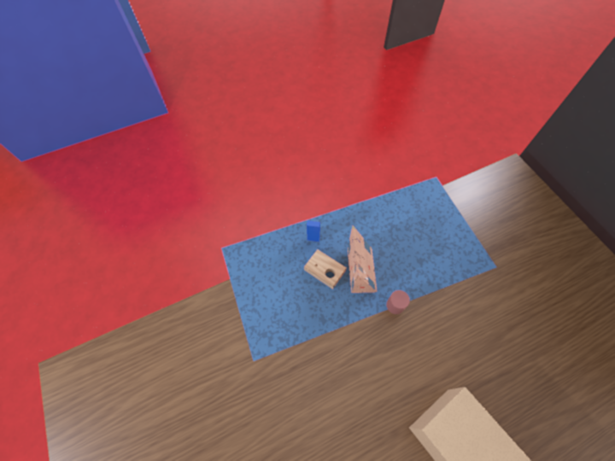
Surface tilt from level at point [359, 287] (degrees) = 90
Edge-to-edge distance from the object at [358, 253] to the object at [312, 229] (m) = 0.061
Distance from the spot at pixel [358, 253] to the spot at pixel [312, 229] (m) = 0.113
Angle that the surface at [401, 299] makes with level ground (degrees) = 0
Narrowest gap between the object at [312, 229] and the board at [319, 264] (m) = 0.025
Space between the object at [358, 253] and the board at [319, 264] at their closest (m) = 0.008
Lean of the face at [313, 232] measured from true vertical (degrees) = 0
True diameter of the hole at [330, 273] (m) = 0.021
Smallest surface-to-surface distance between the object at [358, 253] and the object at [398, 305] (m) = 0.025
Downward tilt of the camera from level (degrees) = 62
